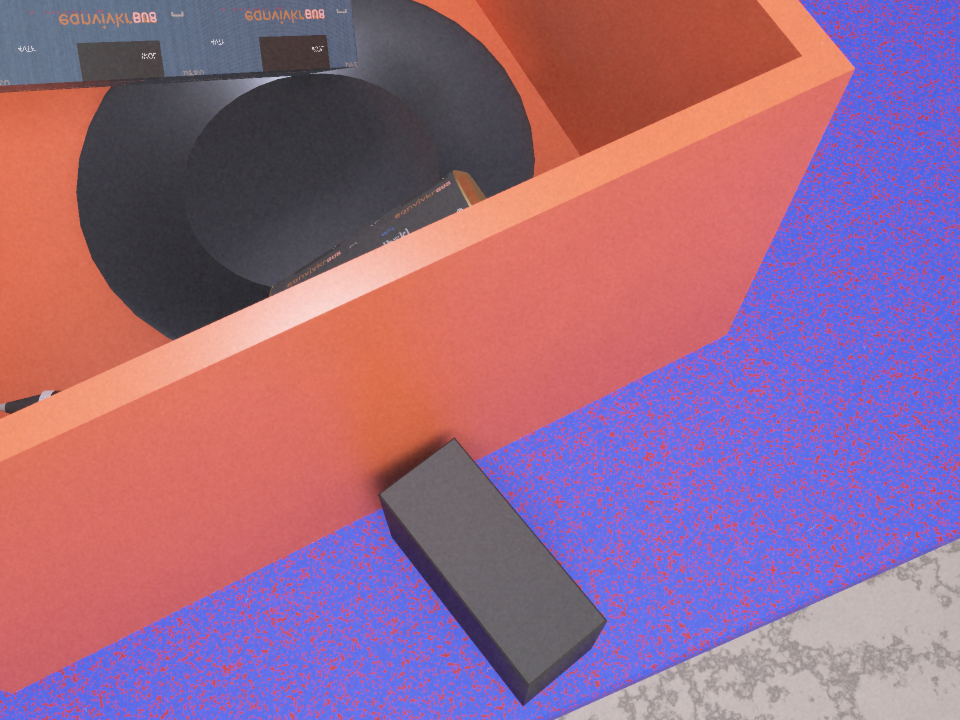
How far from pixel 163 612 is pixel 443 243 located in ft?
0.876

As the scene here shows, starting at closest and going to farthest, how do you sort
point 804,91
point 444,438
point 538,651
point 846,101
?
1. point 804,91
2. point 538,651
3. point 444,438
4. point 846,101

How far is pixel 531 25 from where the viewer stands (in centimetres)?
60.0

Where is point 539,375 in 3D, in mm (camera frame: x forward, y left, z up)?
(485, -27, -7)

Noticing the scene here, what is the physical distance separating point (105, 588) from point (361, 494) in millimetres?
121

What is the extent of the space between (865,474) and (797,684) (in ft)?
2.691

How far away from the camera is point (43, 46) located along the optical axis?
0.486m

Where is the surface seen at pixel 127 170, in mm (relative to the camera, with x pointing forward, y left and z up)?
(602, 199, 107)

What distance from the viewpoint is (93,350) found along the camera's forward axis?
571 mm

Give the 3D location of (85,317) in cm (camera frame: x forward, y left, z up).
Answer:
(57.9, 21.5, 2.3)

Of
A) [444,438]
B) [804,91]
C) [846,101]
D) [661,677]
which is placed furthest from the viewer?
[661,677]

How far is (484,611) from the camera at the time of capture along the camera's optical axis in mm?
442

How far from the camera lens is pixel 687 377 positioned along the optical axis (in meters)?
0.566

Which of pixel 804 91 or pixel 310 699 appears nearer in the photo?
pixel 804 91

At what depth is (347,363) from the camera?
0.377m

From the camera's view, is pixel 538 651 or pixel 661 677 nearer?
pixel 538 651

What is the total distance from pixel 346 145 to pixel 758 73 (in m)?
0.280

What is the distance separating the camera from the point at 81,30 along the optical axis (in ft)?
1.623

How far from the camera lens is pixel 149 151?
610mm

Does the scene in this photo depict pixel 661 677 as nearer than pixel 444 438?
No

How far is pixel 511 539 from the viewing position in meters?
0.454

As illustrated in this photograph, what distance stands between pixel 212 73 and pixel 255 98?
0.098 m

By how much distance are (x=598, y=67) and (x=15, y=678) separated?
0.405 m
